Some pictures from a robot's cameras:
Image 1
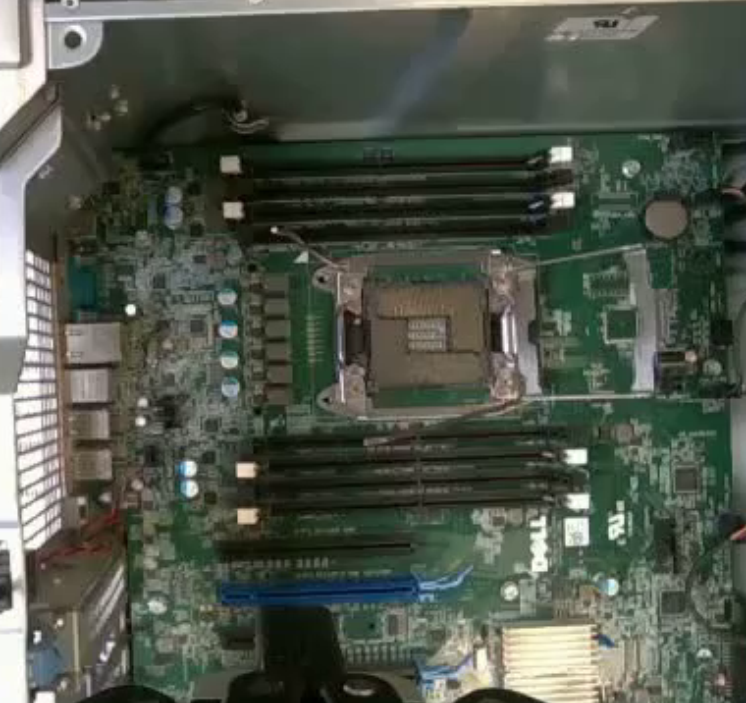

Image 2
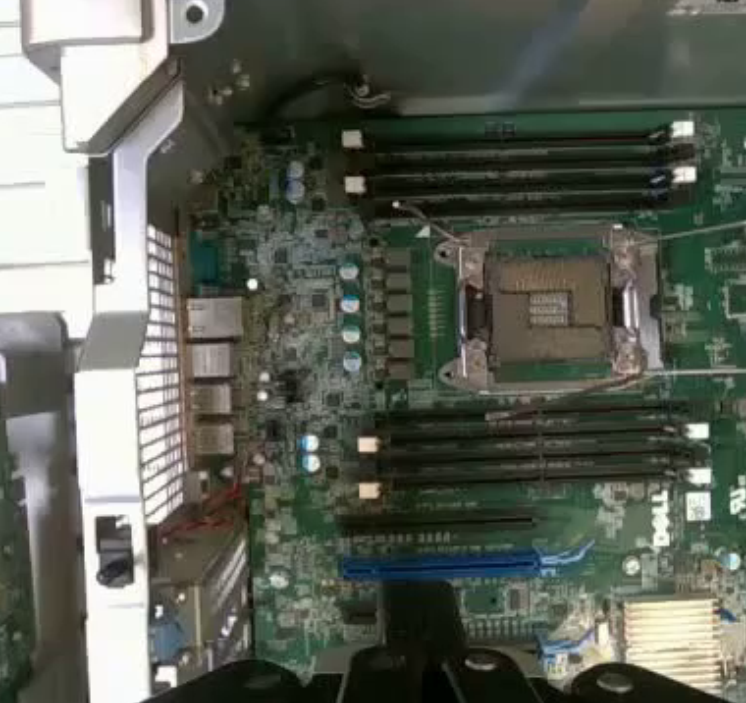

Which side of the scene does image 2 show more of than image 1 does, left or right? Left
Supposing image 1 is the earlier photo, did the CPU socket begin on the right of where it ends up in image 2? No
